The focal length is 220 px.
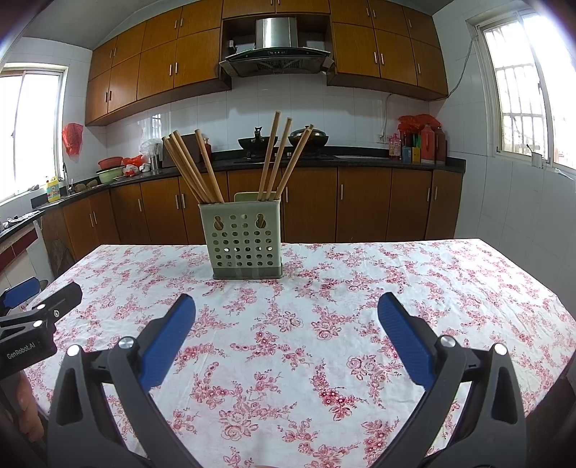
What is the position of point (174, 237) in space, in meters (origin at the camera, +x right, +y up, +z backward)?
(-0.891, -0.020, -1.602)

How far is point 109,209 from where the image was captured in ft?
4.807

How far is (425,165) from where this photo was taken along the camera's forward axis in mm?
1429

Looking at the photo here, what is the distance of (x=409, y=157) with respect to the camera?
1717 millimetres

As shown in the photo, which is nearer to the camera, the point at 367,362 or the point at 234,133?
the point at 367,362

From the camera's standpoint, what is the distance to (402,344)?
0.077m

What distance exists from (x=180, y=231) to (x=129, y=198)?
552 mm

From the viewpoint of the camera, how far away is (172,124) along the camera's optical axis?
1.791 m

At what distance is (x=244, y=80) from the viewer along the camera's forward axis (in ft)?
5.451

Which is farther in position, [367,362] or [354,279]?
[354,279]

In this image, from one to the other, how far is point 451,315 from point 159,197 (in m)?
1.784

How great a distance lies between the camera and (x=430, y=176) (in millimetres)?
1417

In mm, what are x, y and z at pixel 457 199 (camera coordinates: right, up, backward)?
(1476, 305, -1477)

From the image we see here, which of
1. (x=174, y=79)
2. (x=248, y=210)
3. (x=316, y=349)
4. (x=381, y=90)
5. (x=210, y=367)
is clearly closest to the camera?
(x=210, y=367)

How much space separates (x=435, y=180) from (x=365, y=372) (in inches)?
68.40

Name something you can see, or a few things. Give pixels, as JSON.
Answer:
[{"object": "counter", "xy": [396, 288]}]

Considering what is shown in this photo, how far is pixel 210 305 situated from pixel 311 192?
4.161 ft

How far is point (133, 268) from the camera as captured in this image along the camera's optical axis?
0.411 meters
